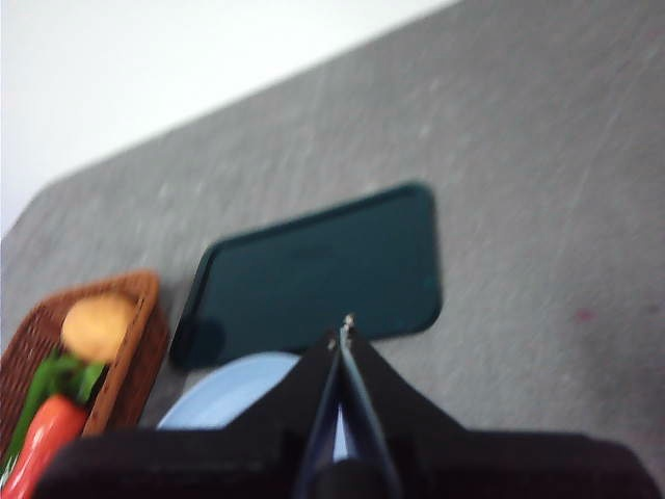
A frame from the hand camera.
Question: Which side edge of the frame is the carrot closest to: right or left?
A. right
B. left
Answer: B

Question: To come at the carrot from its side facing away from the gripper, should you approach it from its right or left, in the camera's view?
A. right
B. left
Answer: B

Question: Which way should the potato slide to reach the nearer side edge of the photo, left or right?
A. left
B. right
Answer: A

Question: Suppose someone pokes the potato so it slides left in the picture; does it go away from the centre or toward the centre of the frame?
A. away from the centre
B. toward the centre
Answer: A

